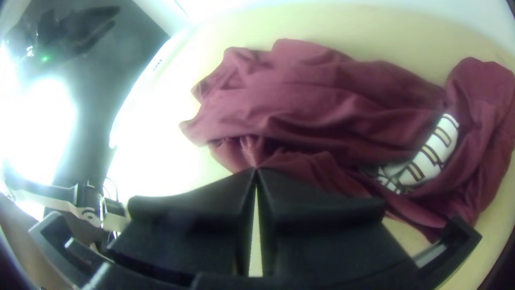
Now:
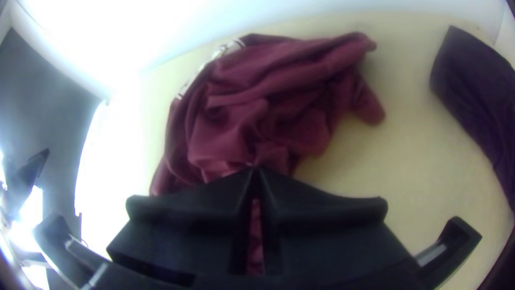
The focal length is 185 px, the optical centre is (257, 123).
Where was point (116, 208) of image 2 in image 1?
[194, 153]
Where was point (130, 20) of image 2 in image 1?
out of view
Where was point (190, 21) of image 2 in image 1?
out of view
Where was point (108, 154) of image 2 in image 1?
[190, 83]
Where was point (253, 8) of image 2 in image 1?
out of view
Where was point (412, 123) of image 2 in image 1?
out of view
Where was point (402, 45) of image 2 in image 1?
out of view
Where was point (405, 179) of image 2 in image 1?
out of view
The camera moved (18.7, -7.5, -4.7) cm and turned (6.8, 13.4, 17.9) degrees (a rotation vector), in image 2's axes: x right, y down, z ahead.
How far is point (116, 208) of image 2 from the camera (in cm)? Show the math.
Same point in image 1: (194, 153)
Lens distortion: too large to triangulate
Depth ≈ 30.0 cm
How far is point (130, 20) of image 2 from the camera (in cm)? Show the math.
Same point in image 1: out of view, so can't triangulate
Depth ≈ 43.2 cm
